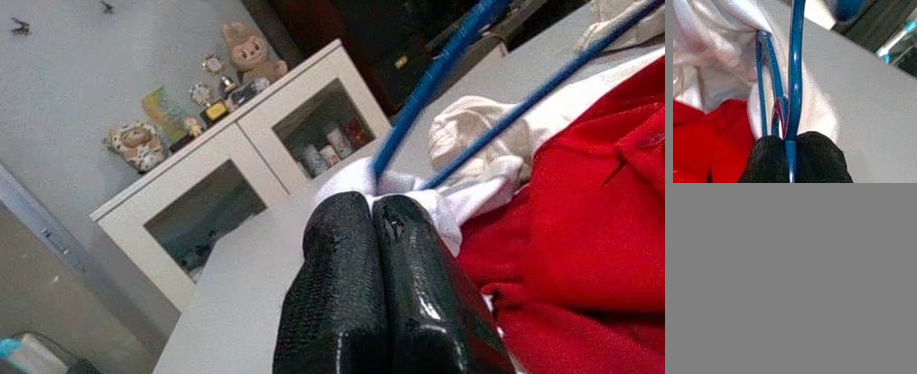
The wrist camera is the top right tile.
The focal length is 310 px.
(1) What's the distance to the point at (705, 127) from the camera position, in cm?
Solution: 26.5 centimetres
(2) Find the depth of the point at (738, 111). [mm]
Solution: 300 millimetres
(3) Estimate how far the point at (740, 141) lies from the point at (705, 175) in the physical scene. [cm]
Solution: 6.0 centimetres
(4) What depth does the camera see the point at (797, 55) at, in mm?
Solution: 91 millimetres
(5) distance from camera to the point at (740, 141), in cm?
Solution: 27.7 centimetres
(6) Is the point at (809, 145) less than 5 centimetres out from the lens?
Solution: No
